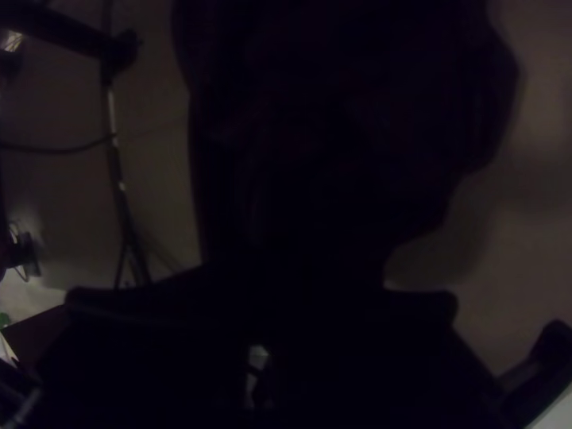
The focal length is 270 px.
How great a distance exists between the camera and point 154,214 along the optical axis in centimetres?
22.5

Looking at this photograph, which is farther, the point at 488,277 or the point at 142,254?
the point at 142,254

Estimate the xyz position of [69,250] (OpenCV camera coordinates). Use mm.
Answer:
(-274, 56, 267)

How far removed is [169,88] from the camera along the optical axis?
205 millimetres

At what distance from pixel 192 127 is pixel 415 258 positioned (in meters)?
0.195

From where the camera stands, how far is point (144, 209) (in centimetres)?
22.7

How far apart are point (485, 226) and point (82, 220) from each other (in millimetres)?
397

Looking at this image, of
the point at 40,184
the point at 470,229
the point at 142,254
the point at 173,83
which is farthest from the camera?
the point at 40,184

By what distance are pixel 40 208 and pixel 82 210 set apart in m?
0.124

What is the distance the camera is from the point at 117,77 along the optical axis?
21.4 cm

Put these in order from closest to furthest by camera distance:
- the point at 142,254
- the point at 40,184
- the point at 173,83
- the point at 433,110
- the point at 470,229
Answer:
the point at 433,110, the point at 470,229, the point at 173,83, the point at 142,254, the point at 40,184

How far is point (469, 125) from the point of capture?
14.5 cm

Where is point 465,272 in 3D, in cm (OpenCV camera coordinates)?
(14.3, 5.0, 18.0)

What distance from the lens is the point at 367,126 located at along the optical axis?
15.8 centimetres

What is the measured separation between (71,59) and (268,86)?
11.47 inches

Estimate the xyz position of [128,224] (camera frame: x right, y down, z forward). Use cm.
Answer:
(-15.2, 1.3, 23.3)

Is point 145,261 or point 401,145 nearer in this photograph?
point 401,145

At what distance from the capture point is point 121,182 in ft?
0.750

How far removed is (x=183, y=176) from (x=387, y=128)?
0.155 metres

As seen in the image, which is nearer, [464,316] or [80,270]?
[464,316]

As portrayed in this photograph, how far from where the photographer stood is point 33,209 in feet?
0.921

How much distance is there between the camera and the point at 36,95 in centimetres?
25.2

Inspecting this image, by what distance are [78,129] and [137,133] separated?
103 millimetres
